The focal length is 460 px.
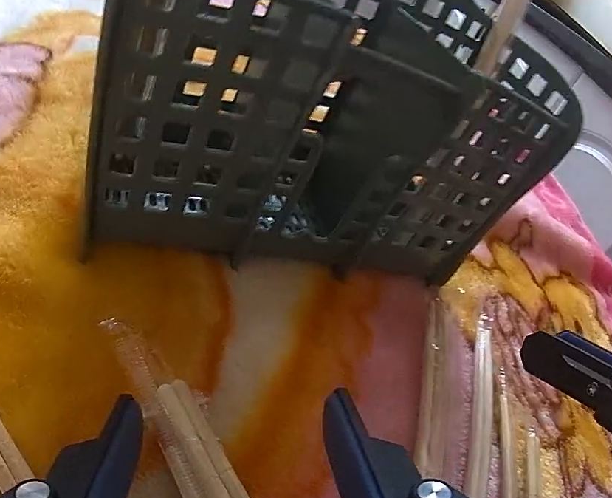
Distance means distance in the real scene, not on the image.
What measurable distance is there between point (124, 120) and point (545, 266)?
0.308 metres

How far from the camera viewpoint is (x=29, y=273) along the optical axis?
5.28 inches

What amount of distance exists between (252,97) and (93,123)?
4.6 cm

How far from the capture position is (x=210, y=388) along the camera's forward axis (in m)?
0.138

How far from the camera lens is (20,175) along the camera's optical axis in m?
0.160

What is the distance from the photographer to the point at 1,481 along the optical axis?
0.287 feet

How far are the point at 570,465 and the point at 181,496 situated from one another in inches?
7.83

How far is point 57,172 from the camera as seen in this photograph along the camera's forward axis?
171 mm

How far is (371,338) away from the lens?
0.184 meters

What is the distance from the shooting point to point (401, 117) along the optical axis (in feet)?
0.518

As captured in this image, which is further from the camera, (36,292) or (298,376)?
(298,376)

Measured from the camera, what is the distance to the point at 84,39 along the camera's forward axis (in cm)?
25.7

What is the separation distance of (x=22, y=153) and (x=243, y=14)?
0.126m

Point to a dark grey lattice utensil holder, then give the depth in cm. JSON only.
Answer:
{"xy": [300, 123], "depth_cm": 13.6}

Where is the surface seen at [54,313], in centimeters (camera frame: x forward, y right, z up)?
(13.0, -8.1, -2.0)

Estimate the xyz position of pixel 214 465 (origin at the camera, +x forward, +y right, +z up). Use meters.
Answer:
(0.118, -0.025, -0.062)

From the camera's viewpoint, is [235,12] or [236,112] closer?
[235,12]

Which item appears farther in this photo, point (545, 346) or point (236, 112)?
point (545, 346)
